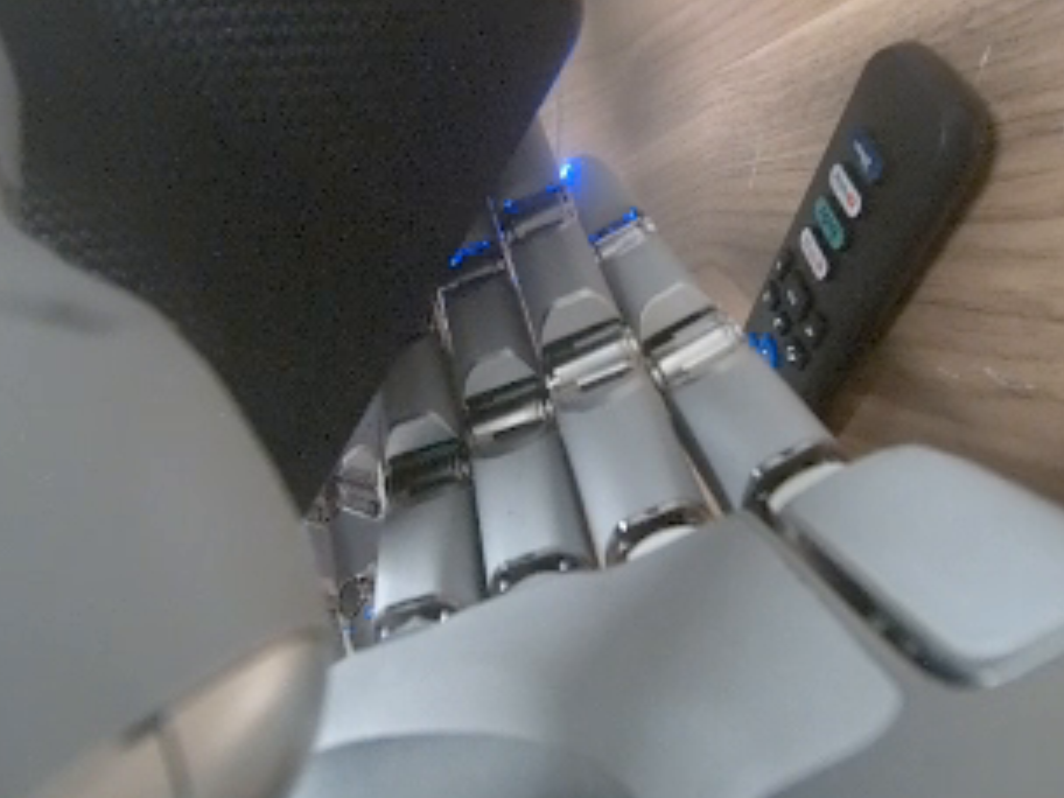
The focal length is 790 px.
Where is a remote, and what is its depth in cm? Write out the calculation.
Position in the image: (908, 148)
Opposite edges: (810, 192), (930, 264)
Size in the image = sqrt((930 - 810)^2 + (264 - 192)^2) = 140 px
Real size: about 3.4 cm
Distance from the camera = focal length * real size / size in the image = 790 * 3.4 / 140 = 19.2 cm
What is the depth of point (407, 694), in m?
0.066
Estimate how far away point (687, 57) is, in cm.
35.9
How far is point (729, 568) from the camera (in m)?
0.069
